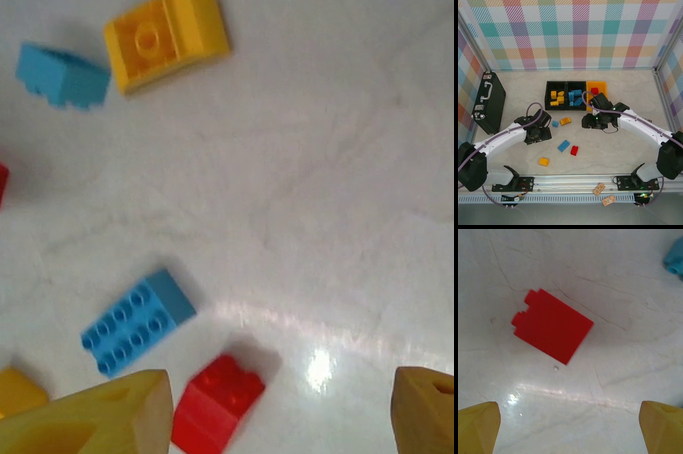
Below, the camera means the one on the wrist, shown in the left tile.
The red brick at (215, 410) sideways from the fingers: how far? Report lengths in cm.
My estimate is 3.0 cm to the left.

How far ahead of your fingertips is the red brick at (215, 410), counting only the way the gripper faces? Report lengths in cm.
About 8.7 cm, forward only.

